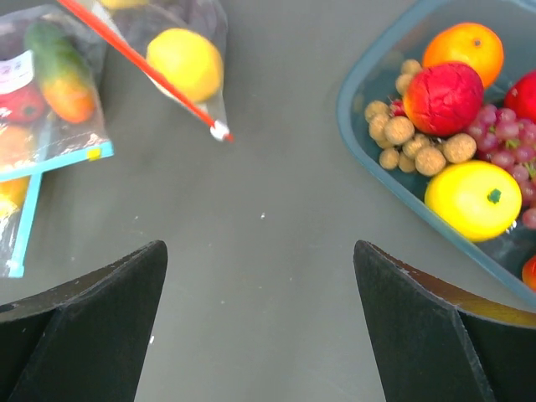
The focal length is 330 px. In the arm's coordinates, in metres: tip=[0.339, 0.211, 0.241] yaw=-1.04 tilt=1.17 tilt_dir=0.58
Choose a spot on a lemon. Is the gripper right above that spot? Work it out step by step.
Lemon: at (184, 63)
Spot straight below the gripper: (284, 281)
Gap right in the picture ~ -0.092 m
Gap up in the picture ~ 0.203 m
Picture right, in the arm's axes = (cos(yaw), sin(yaw)) = (cos(-1.04), sin(-1.04)) = (0.506, -0.862)
Picture up, in the arm's axes = (-sin(yaw), cos(yaw)) = (0.862, 0.506)
Move = gap right * picture right + gap up * picture up = -0.092 * (0.506, -0.862) + 0.203 * (0.862, 0.506) = (0.128, 0.182) m
Goal = tip + move = (0.339, 0.211) + (0.128, 0.182) = (0.467, 0.393) m
Length of the move = sqrt(0.128**2 + 0.182**2) = 0.223 m
Lined up (within 0.02 m)? 0.223 >= 0.02, so no
